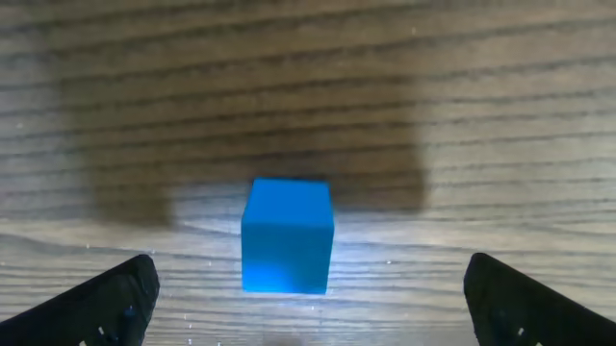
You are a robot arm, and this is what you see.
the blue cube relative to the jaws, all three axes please Left by 0.6 cm, up by 1.7 cm, back by 0.3 cm.
